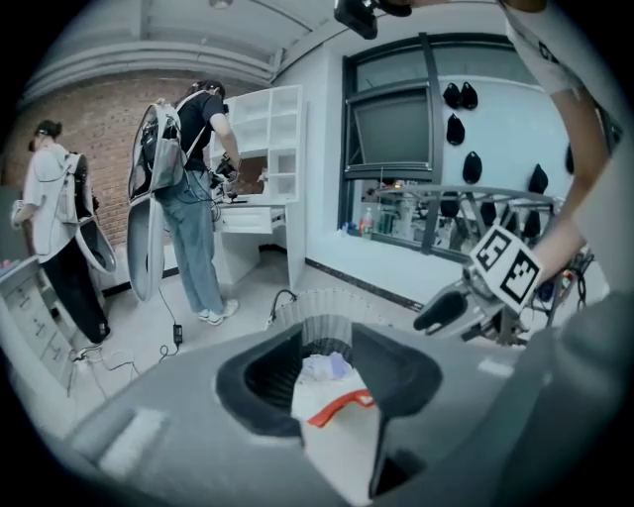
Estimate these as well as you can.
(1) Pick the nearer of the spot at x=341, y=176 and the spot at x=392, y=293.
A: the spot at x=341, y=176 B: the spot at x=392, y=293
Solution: B
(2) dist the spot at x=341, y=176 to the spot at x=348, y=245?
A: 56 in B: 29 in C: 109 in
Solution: B
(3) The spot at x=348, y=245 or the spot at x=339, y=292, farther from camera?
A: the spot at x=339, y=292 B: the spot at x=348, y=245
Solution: B
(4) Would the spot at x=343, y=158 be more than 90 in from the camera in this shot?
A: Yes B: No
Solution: B
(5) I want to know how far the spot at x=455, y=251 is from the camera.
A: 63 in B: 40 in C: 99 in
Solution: B
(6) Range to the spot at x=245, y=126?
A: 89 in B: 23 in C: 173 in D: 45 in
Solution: D
